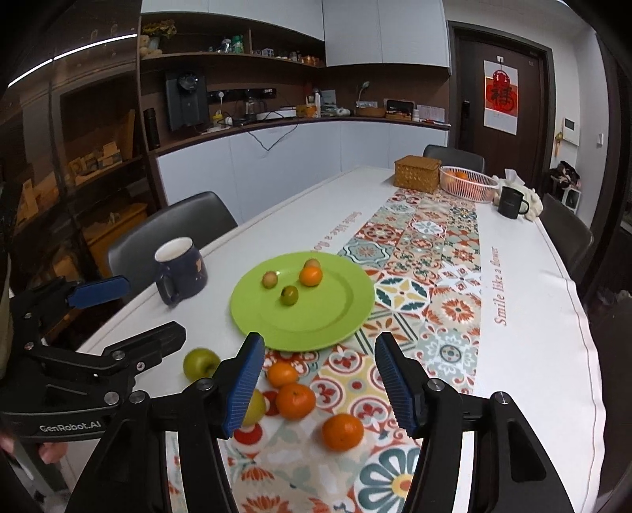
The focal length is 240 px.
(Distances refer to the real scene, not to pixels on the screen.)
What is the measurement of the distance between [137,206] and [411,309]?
1.20m

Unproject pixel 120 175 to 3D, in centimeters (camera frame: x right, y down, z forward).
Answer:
(-121.7, -58.7, 102.9)

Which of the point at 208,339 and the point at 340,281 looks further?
the point at 340,281

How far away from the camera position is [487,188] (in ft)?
2.29

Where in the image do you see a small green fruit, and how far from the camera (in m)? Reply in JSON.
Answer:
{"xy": [289, 295], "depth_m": 0.355}

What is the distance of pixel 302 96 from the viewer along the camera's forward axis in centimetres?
185.6

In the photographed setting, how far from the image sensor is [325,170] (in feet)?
5.86

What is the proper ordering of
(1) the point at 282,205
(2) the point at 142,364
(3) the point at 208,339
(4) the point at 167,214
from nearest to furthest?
1. (2) the point at 142,364
2. (3) the point at 208,339
3. (4) the point at 167,214
4. (1) the point at 282,205

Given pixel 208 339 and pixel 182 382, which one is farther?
pixel 208 339

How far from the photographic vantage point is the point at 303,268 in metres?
0.40

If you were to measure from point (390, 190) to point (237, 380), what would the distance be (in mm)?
844

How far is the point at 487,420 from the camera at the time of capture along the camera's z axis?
0.192ft

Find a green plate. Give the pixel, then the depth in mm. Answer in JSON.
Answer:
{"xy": [336, 316], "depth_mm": 343}

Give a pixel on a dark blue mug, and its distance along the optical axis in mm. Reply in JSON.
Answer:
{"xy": [180, 270], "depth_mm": 362}

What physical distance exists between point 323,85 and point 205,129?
137.7cm

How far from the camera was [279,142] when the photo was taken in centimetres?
128.4

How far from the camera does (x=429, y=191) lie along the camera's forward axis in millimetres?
790

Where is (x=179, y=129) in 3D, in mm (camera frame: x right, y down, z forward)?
(-832, -849, 1090)

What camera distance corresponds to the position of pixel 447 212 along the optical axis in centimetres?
65.1

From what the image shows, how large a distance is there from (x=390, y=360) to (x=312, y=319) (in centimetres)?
25.2
